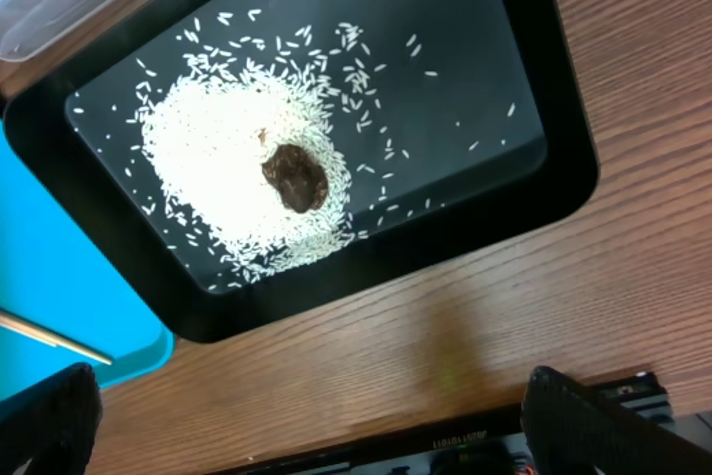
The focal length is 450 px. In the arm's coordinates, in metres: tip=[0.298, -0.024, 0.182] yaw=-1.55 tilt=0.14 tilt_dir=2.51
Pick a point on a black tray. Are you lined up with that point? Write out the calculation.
Black tray: at (509, 187)
Going straight down, the gripper lands at: (338, 121)
Gap right in the picture: about 0.101 m
Gap up in the picture: about -0.035 m
Picture right, in the arm's axes = (cos(yaw), sin(yaw)) = (cos(-1.55), sin(-1.55)) = (0.021, -1.000)
Picture up, in the arm's axes = (-sin(yaw), cos(yaw)) = (1.000, 0.021)
Move = gap right * picture right + gap up * picture up = 0.101 * (0.021, -1.000) + (-0.035) * (1.000, 0.021) = (-0.033, -0.102) m
Target = tip + move = (0.298, -0.024) + (-0.033, -0.102) = (0.265, -0.126) m
Distance to move = sqrt((-0.033)^2 + (-0.102)^2) = 0.107 m
Lined up (within 0.02 m)? 0.107 >= 0.02, so no
